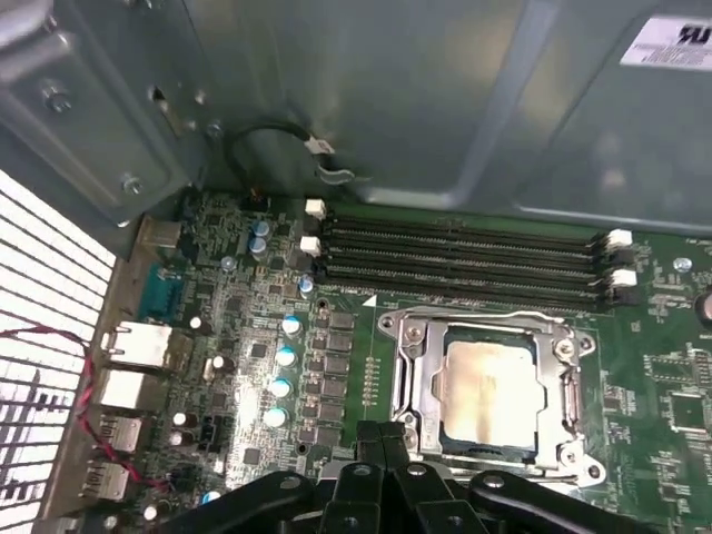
Input: What is the distance between the camera and the spot at pixel (372, 324)?
Output: Depth: 211 millimetres.
Input: Depth of the spot at pixel (453, 362) from the viewer?
Output: Looks like 198 millimetres.
Input: what is distance of the spot at pixel (125, 118) to the camera
Output: It's about 141 millimetres away.
Input: How far into the scene is the spot at pixel (339, 99), counting from the camera?
Output: 169 millimetres, roughly.
Input: What margin of depth does the spot at pixel (611, 426) have over the spot at pixel (66, 329)?
Output: About 39 millimetres.
Input: What depth does the camera see the spot at pixel (106, 347) at?
Output: It's roughly 178 millimetres from the lens.
